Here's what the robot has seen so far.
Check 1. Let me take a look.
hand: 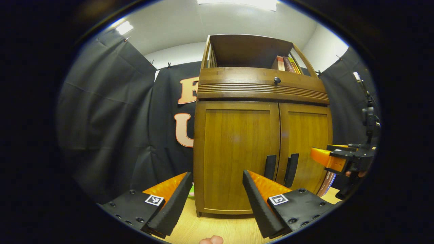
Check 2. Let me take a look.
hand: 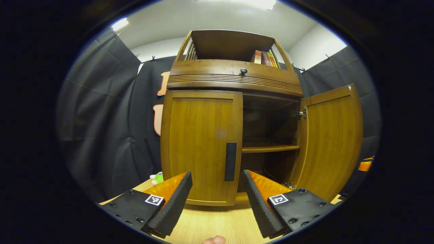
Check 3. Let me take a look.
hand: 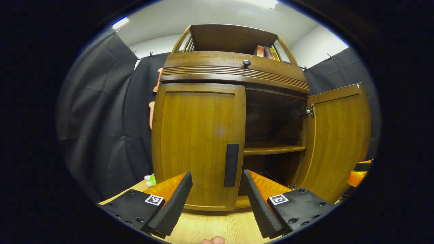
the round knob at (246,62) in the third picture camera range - 303 mm
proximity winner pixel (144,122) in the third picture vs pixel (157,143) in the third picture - Pixel (157,143) in the third picture
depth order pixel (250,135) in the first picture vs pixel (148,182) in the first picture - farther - Pixel (148,182) in the first picture
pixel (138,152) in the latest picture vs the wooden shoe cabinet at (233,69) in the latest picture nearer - The wooden shoe cabinet at (233,69) in the latest picture
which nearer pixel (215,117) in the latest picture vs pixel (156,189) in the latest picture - Pixel (156,189) in the latest picture
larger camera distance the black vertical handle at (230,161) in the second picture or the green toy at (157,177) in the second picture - The green toy
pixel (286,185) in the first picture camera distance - 247 mm
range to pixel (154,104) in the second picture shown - 897 mm
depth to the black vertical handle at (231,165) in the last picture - 288 mm
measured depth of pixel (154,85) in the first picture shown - 991 mm
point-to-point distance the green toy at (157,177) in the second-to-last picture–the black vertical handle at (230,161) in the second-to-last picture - 502 mm
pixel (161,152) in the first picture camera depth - 909 mm
